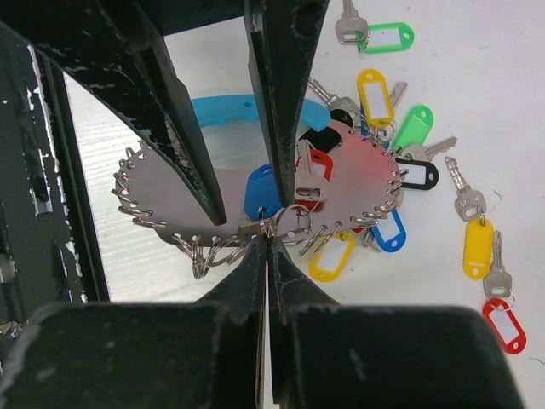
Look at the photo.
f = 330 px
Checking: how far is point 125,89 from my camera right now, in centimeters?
8.3 cm

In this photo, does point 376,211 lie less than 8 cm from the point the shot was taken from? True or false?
false

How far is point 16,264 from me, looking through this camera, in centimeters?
21.6 cm

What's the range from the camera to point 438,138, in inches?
10.3 in

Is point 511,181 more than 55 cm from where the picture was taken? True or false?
false

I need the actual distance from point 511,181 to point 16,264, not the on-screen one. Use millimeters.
372 mm

